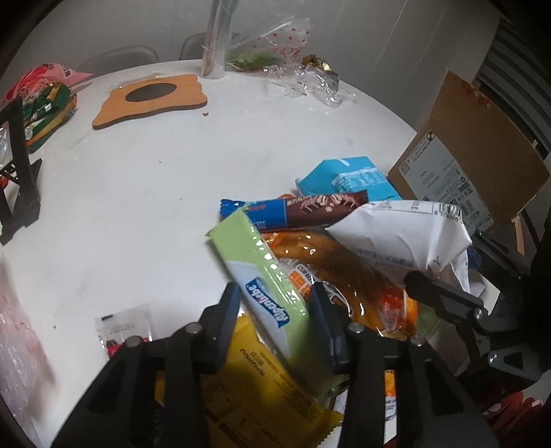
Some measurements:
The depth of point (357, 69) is 0.935 metres.
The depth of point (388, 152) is 0.318 metres.
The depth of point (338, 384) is 0.099 metres.
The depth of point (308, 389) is 0.096 metres.
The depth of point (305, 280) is 0.135 metres.
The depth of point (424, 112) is 1.340 metres.
